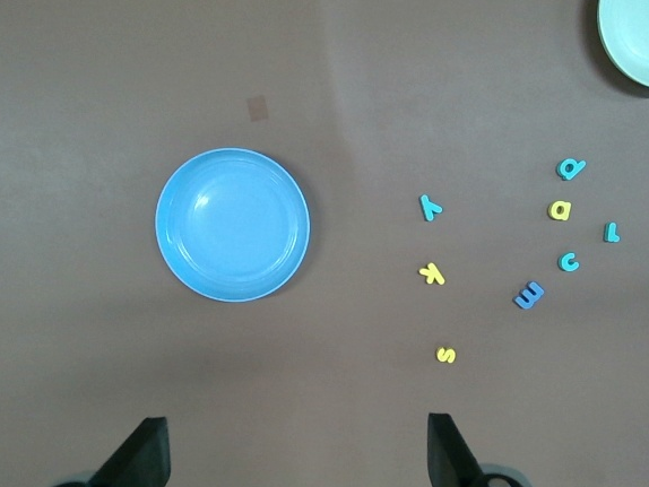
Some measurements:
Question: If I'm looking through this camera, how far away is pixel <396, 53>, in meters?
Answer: ~0.561 m

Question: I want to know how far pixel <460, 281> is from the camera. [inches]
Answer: ~23.4 in

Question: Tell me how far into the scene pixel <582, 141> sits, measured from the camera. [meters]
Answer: ~0.573 m

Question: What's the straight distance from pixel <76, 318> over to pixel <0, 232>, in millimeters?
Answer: ~150 mm

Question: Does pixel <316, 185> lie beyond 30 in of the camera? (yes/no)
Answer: no

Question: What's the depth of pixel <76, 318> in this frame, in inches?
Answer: ~23.7 in

